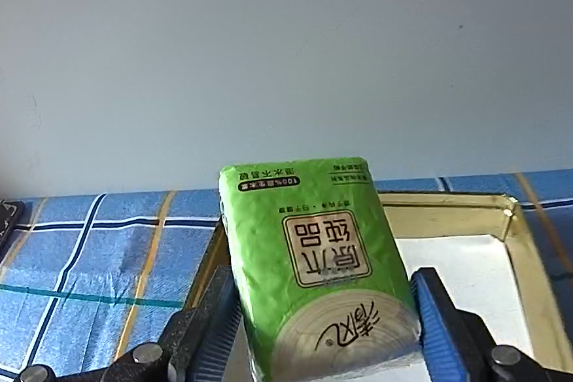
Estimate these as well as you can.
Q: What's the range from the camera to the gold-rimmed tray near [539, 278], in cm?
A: Close to 19.5 cm.
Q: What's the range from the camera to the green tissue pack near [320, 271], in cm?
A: Close to 9.5 cm.
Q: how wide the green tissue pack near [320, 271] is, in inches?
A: Best guess: 1.6 in.
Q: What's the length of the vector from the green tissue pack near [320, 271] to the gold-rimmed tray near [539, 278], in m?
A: Approximately 0.161 m.
